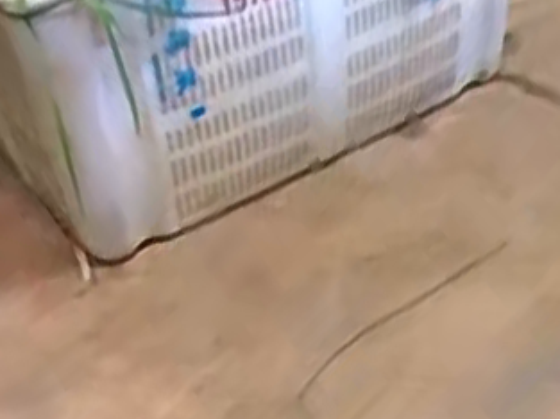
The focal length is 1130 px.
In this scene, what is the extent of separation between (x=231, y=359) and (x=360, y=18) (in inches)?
16.38

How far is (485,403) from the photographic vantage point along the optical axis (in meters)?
1.048

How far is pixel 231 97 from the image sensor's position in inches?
48.28

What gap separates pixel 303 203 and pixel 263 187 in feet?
0.163

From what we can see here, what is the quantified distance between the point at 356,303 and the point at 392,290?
0.137ft

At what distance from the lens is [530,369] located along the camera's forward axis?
3.548 feet

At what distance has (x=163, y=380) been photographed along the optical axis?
1.114 m

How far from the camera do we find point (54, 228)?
1312 millimetres

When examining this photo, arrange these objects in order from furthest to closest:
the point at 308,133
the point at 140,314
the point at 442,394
the point at 308,133 > the point at 140,314 > the point at 442,394

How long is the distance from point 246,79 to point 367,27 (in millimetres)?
166

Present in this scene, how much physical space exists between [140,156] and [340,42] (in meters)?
0.266

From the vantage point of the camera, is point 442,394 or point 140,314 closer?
point 442,394

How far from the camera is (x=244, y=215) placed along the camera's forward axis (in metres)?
1.286

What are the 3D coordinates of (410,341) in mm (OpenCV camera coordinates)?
(131, 132, 1136)

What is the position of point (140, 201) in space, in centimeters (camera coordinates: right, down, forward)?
(-15.4, -0.9, 124.8)

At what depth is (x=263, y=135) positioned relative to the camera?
4.197ft

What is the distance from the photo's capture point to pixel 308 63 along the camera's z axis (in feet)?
4.142

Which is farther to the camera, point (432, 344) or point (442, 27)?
point (442, 27)

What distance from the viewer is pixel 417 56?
1.363 meters

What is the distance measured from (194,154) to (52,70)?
0.213 metres

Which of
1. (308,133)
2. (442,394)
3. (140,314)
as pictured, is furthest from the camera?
(308,133)

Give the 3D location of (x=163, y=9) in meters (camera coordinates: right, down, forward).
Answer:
(-0.114, -0.196, 1.107)
